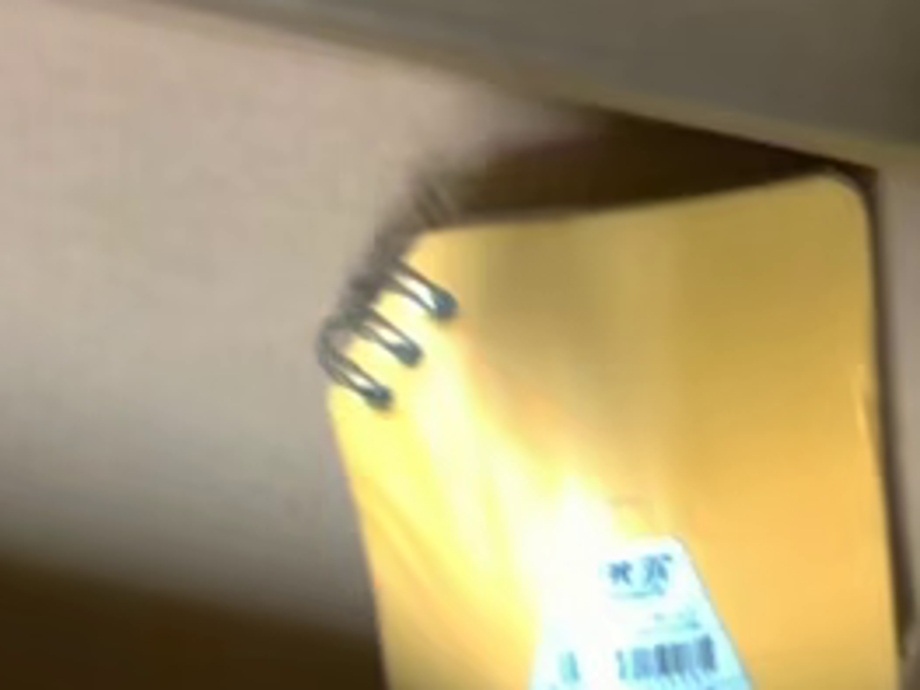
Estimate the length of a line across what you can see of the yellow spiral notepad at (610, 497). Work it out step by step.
Actual span ~ 7.3 cm
Endpoints: (363, 529), (880, 464)
Span in pixels = sqrt((880 - 363)**2 + (529 - 464)**2) = 521 px
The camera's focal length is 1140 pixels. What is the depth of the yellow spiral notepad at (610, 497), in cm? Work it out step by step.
Distance = focal length * actual span / span in pixels = 1140 * 7.3 / 521 = 16.0 cm
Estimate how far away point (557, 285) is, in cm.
14.4
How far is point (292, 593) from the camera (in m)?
0.181
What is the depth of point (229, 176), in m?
0.163
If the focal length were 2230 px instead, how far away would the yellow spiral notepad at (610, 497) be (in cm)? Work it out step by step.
Distance = focal length * actual span / span in pixels = 2230 * 7.3 / 521 = 31.2 cm
